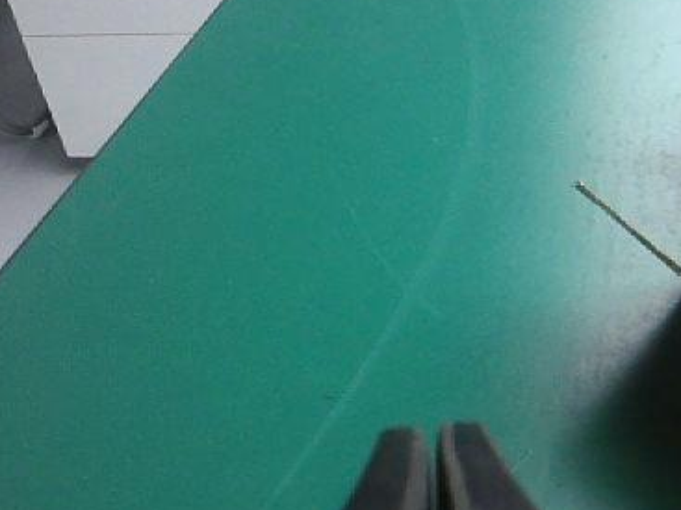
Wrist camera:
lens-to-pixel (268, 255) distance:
42.5cm
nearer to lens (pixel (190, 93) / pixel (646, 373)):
pixel (646, 373)
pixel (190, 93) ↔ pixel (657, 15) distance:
28.9cm
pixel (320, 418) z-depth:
34.8cm
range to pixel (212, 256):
43.0cm
